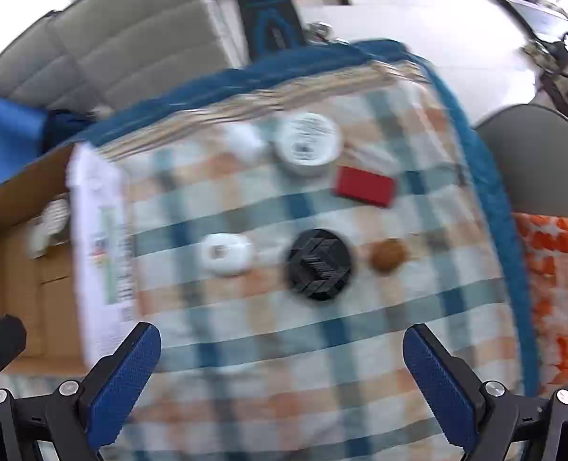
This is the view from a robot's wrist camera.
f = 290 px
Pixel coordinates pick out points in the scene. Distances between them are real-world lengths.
From the point at (272, 168) to the point at (374, 365) it is 10 inches.
The point at (279, 156) appears at a camera distance of 13 inches.
Between the point at (272, 168) and the point at (374, 365), the lens is nearest to the point at (374, 365).
